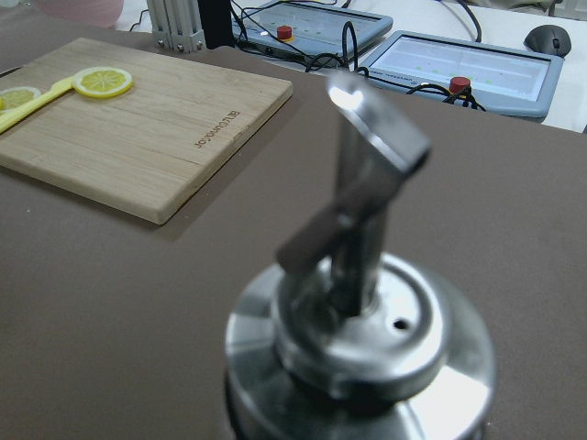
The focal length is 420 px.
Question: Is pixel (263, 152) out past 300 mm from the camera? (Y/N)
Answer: Y

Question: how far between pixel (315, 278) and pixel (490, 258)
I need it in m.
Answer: 0.195 m

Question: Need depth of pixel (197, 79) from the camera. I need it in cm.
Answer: 48.6 cm

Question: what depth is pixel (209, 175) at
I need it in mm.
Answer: 377 mm

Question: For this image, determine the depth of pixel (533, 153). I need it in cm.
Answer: 39.9 cm

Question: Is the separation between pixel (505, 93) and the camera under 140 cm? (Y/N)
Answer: Y

